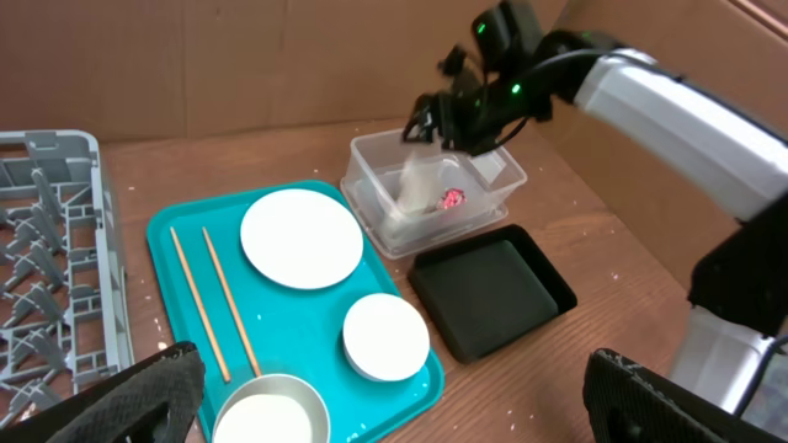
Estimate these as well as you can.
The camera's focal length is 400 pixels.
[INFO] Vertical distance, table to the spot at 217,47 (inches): 6.7
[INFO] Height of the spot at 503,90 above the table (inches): 12.9
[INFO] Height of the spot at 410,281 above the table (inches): 0.0
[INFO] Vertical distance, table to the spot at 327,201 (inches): 0.9
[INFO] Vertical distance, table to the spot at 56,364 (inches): 1.1
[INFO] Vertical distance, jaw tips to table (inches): 17.4
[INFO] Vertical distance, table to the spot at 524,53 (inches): 14.6
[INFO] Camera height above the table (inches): 20.9
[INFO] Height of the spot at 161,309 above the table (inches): 0.0
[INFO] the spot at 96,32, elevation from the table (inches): 7.3
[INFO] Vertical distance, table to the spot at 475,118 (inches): 11.0
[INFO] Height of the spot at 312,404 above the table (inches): 1.5
